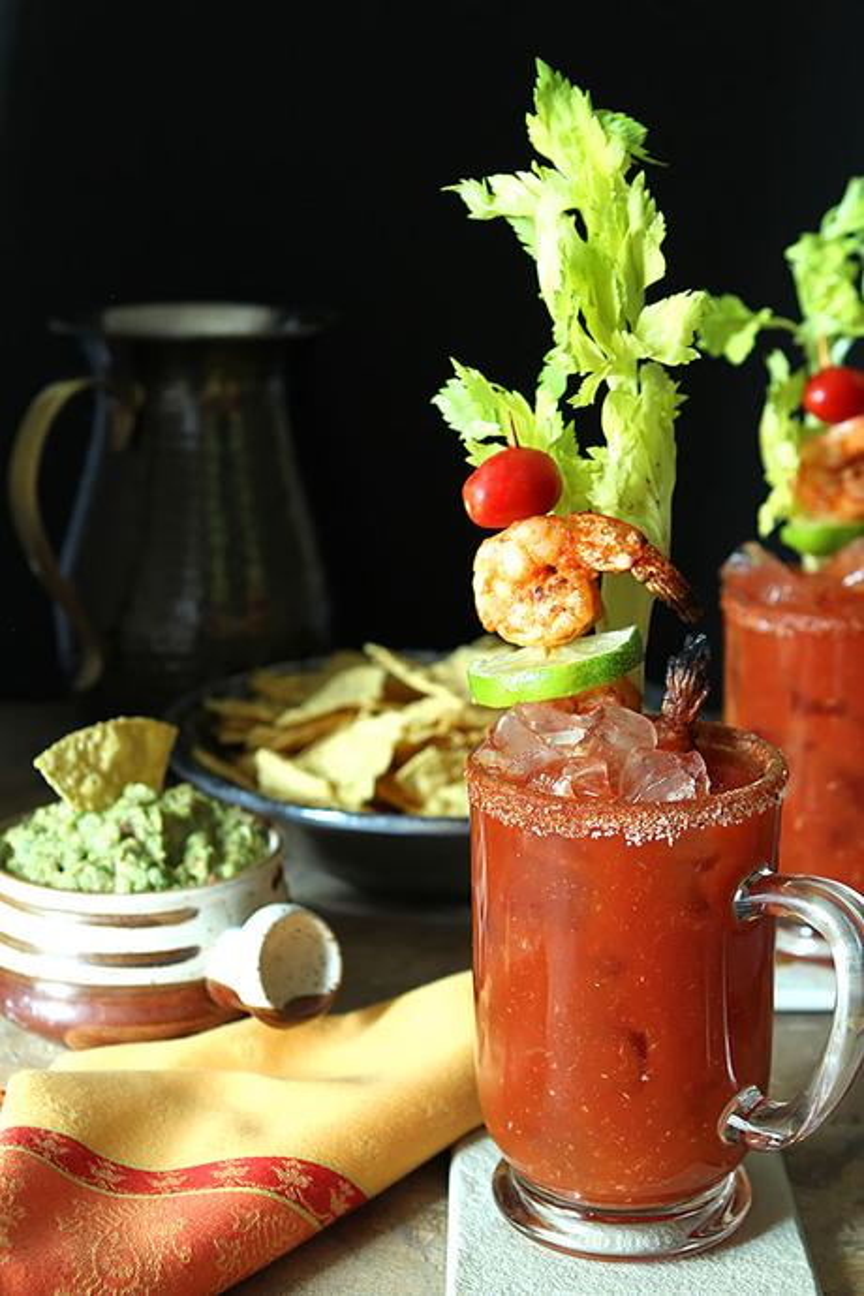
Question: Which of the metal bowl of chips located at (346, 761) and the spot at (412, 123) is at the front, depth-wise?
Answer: The metal bowl of chips located at (346, 761)

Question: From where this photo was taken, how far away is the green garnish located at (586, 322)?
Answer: 30.0 in

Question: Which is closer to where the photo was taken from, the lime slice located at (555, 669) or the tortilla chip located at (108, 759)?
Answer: The lime slice

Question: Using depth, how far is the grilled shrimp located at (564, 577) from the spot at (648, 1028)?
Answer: 4.9 in

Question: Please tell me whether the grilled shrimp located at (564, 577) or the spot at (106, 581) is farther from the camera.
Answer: The spot at (106, 581)

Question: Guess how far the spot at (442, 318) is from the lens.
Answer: 50.3 in

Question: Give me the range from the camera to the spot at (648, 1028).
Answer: 30.3 in

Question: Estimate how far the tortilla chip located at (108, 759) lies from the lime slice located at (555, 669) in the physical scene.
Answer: 8.6 in

